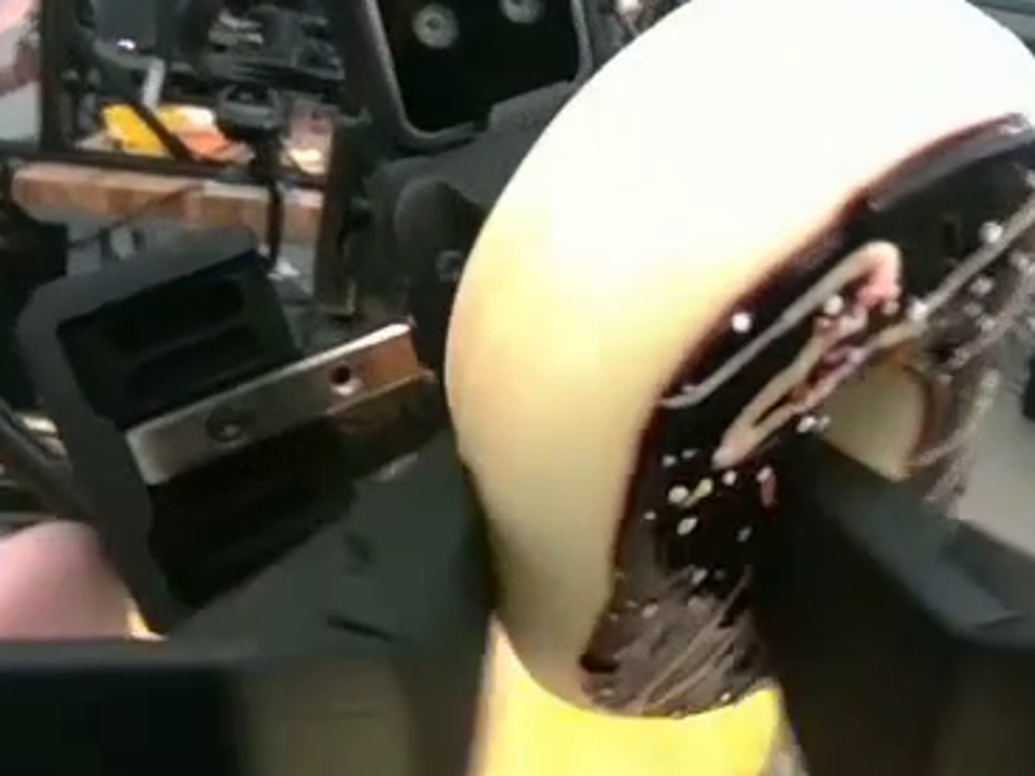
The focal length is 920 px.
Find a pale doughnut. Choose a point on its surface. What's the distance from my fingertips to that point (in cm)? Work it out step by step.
Where the fingertips would meet: at (636, 453), depth ≈ 10.9 cm
Pale doughnut: at (695, 286), depth ≈ 7.0 cm
Ahead = object depth − fingertip depth = 7.0 − 10.9 = -3.9 cm
Right of the fingertips ≈ 0.1 cm
Down from the fingertips ≈ -1.9 cm
Distance = √(ahead² + right² + down²) = √((-3.9)² + 0.1² + (-1.9)²) = 4.3 cm
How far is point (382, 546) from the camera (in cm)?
7.0
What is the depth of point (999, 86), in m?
0.075
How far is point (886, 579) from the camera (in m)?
0.068
